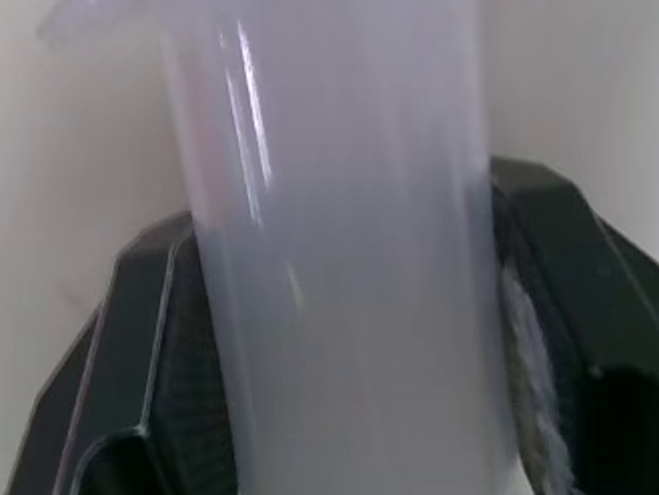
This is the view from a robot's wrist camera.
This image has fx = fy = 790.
(1) Can you tell if the syringe seen at (333, 299) is more than 10 centimetres away from the camera?
Solution: No
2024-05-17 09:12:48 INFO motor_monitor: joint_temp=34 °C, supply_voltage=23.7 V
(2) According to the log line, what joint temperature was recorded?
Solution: 34 °C
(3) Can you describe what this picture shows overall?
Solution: A translucent, whitish plastic tube with a flange at its upper left fills the middle of a blurry close-up. Dark, angular gripper fingers sit on both sides of it. The background is a plain, pale surface.
(4) What distance is there between the syringe seen at (333, 299) and point (119, 367)?
Solution: 2.2 centimetres
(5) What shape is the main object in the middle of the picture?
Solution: It is a long cylinder.
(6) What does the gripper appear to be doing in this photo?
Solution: It appears to be grasping or about to grasp a translucent plastic tube.
(7) Depth reading at point (567, 197)?
Solution: 7.8 centimetres
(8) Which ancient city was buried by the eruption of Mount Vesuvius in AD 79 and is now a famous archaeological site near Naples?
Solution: Pompeii
